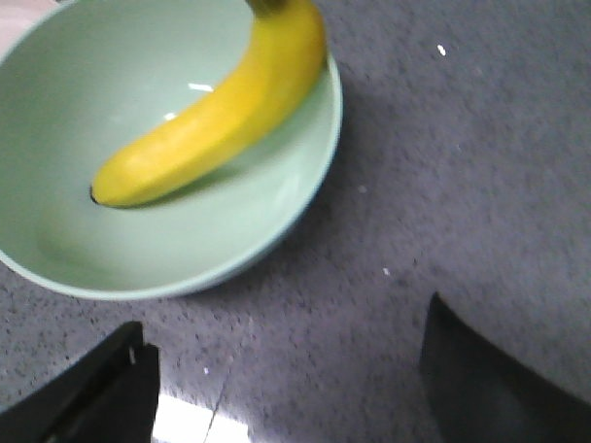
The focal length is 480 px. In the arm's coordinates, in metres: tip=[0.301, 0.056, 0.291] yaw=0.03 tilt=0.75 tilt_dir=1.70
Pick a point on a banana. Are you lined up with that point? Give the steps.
Banana: at (274, 77)
Where the gripper would land, going straight down: (317, 390)
Gap right in the image ≈ -0.012 m
Gap up in the image ≈ 0.146 m
Image right, in the arm's axes = (cos(yaw), sin(yaw)) = (cos(0.03), sin(0.03)) = (1.000, 0.030)
Image up, in the arm's axes = (-sin(yaw), cos(yaw)) = (-0.030, 1.000)
Move = gap right × image right + gap up × image up = -0.012 × (1.000, 0.030) + 0.146 × (-0.030, 1.000) = (-0.016, 0.146) m
Goal = tip + move = (0.301, 0.056) + (-0.016, 0.146) = (0.285, 0.202) m
Distance to move = √((-0.016)² + 0.146²) = 0.147 m
Lined up (within 0.02 m)? 0.147 ≥ 0.02, so no
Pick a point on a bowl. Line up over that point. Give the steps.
Bowl: at (106, 68)
Where the gripper would land, going straight down: (317, 390)
Gap right in the image ≈ -0.124 m
Gap up in the image ≈ 0.196 m
Image right, in the arm's axes = (cos(yaw), sin(yaw)) = (cos(0.03), sin(0.03)) = (1.000, 0.030)
Image up, in the arm's axes = (-sin(yaw), cos(yaw)) = (-0.030, 1.000)
Move = gap right × image right + gap up × image up = -0.124 × (1.000, 0.030) + 0.196 × (-0.030, 1.000) = (-0.130, 0.192) m
Goal = tip + move = (0.301, 0.056) + (-0.130, 0.192) = (0.171, 0.248) m
Distance to move = √((-0.130)² + 0.192²) = 0.232 m
Lined up already (within 0.02 m)? 0.232 ≥ 0.02, so no
